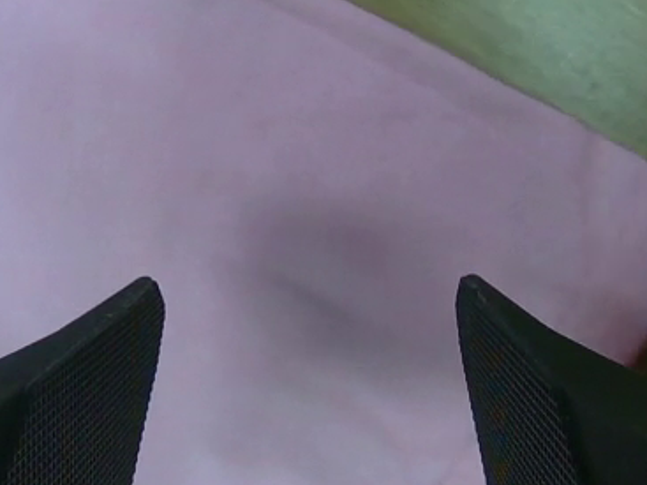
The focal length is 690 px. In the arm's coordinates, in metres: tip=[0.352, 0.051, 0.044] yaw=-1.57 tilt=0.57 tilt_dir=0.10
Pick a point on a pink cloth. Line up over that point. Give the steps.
Pink cloth: at (43, 96)
Spot straight below the gripper: (316, 243)
Gap right in the picture ≈ -0.067 m
Gap up in the picture ≈ 0.038 m
Picture right, in the arm's axes = (cos(yaw), sin(yaw)) = (cos(-1.57), sin(-1.57)) = (0.001, -1.000)
Picture up, in the arm's axes = (-sin(yaw), cos(yaw)) = (1.000, 0.001)
Move = gap right * picture right + gap up * picture up = -0.067 * (0.001, -1.000) + 0.038 * (1.000, 0.001) = (0.038, 0.067) m
Goal = tip + move = (0.352, 0.051) + (0.038, 0.067) = (0.390, 0.118) m
Distance to move = sqrt(0.038^2 + 0.067^2) = 0.077 m
Lined up before moving (within 0.02 m)? 0.077 >= 0.02, so no
